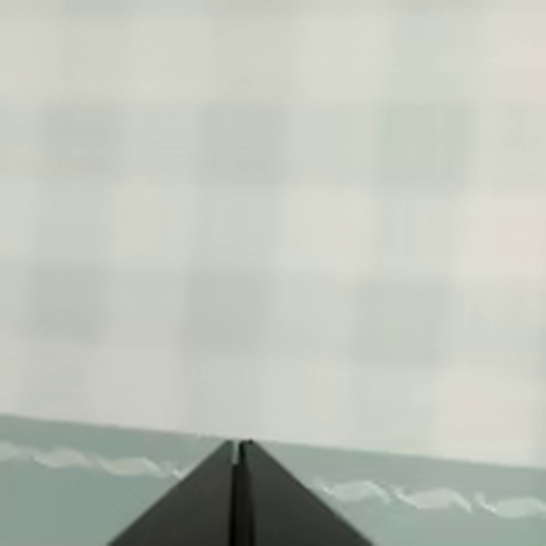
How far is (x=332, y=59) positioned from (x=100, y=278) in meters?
0.15

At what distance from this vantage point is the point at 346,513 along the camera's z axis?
364mm

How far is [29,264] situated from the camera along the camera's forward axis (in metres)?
0.39

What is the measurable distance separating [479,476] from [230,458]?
208 millimetres

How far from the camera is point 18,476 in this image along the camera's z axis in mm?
391

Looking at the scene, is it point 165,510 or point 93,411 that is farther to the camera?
point 93,411

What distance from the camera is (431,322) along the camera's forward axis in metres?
0.36

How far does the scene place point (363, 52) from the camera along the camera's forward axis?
0.36 meters

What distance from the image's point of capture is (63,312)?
0.38 meters

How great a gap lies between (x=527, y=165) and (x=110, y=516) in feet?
0.84

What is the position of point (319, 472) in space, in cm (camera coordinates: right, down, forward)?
(2.2, 9.4, 36.5)

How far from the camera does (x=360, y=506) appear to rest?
36.3 cm

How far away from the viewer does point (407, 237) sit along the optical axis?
14.05 inches

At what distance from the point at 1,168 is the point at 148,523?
29.1cm

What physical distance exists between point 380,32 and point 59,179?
167 mm

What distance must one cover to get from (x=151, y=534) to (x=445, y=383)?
0.794 ft

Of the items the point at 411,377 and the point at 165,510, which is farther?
the point at 411,377

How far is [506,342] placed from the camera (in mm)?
351

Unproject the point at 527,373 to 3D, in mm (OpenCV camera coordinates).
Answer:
(112, 45, 349)

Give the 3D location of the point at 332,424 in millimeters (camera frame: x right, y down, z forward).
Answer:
(28, 71, 363)
